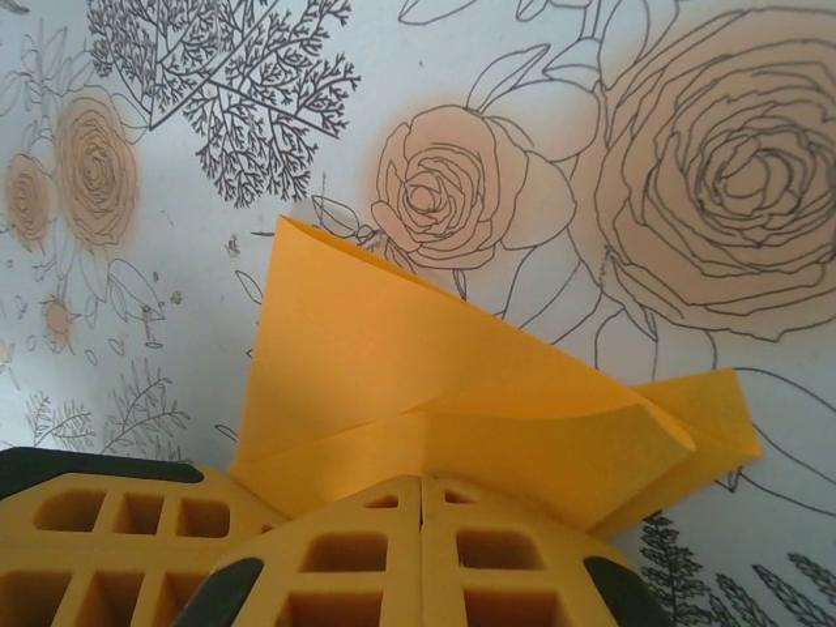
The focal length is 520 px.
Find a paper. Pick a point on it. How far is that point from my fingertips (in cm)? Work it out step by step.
Where the fingertips would meet: pixel (422, 500), depth: about 9.4 cm
Paper: pixel (384, 379), depth: about 9.2 cm
Forward = object depth - fingertip depth = 9.2 - 9.4 = -0.2 cm
Right of the fingertips: about -0.7 cm
Down from the fingertips: about -2.2 cm
Total distance = sqrt(forward^2 + right^2 + down^2) = sqrt((-0.2)^2 + (-0.7)^2 + (-2.2)^2) = 2.3 cm
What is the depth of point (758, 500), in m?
0.067
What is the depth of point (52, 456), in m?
0.106
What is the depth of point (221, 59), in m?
0.104
